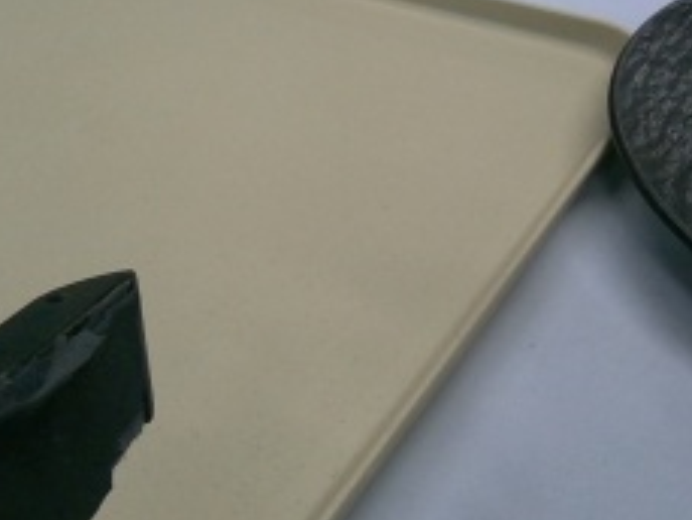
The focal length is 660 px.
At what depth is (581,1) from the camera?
29.1 cm

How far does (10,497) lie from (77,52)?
0.294 meters

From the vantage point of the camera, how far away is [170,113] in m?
0.272

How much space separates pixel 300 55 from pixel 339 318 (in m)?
0.144

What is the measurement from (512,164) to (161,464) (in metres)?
0.142

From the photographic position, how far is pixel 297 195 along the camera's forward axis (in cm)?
22.8

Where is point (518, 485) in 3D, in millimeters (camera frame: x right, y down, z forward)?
(40, 52, 149)

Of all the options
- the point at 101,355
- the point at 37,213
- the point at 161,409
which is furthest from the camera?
the point at 37,213

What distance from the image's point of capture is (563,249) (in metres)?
0.192

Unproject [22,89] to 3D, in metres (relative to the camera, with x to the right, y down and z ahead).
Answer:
(-0.140, -0.075, 0.301)

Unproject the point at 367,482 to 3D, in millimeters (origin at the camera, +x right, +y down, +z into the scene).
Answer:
(5, 52, 154)

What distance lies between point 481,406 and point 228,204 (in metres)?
0.115

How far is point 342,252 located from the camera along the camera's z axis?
0.678 feet

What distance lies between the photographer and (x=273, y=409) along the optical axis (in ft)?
0.568

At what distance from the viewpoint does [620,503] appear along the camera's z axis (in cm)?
14.2

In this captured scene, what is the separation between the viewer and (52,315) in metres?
0.078

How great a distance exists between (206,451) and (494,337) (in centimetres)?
8.0

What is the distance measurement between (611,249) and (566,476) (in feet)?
0.240

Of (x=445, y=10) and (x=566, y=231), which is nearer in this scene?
(x=566, y=231)

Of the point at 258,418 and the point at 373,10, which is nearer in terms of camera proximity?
the point at 258,418

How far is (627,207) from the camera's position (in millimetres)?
200

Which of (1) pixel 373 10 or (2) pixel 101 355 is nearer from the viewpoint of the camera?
(2) pixel 101 355

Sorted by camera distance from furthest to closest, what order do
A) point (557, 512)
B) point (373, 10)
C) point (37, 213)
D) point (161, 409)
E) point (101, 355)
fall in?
point (373, 10) > point (37, 213) > point (161, 409) > point (557, 512) > point (101, 355)
